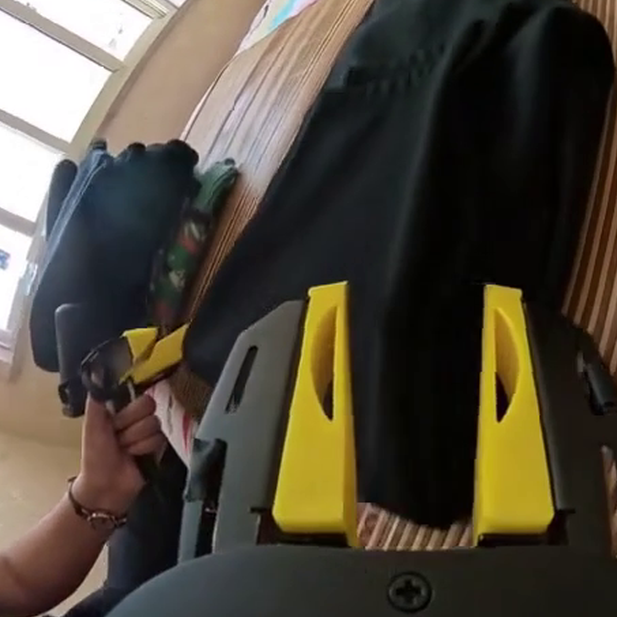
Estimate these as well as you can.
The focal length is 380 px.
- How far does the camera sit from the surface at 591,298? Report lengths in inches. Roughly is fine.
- Somewhere near 7 inches.
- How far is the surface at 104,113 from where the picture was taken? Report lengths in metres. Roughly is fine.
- About 1.69 metres.
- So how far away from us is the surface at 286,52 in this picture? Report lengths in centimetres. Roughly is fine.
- It's roughly 82 centimetres from the lens.
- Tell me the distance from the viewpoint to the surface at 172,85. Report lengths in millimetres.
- Somewhere near 1766 millimetres.
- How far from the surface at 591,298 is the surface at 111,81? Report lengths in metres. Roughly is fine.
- My estimate is 2.36 metres.
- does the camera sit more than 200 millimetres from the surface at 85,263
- yep
